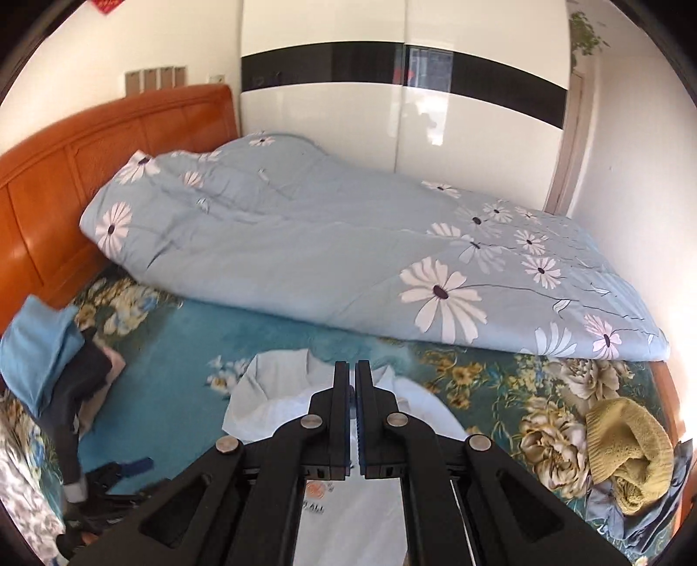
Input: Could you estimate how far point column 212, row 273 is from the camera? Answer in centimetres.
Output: 59.3 centimetres
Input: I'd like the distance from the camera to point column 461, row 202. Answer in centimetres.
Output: 104.5 centimetres
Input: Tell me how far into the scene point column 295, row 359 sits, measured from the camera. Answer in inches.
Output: 18.2 inches
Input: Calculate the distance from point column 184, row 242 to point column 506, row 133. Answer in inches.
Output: 66.5 inches
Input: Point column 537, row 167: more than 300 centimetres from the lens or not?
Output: No
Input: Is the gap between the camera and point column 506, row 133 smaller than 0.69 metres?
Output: No
